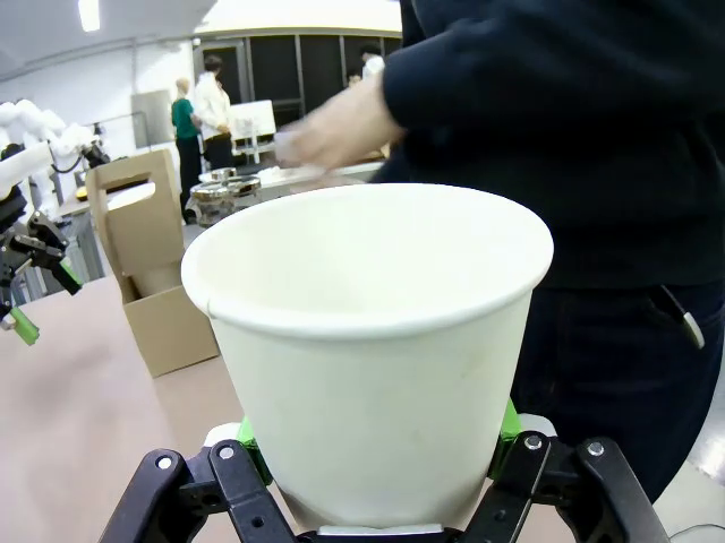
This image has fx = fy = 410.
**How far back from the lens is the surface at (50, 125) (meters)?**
1.65

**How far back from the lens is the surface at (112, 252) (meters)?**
0.40

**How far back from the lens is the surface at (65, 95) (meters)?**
4.28

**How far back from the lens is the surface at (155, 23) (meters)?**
4.30

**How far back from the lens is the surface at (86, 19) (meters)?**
3.26

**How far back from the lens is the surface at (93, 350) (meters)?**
0.46

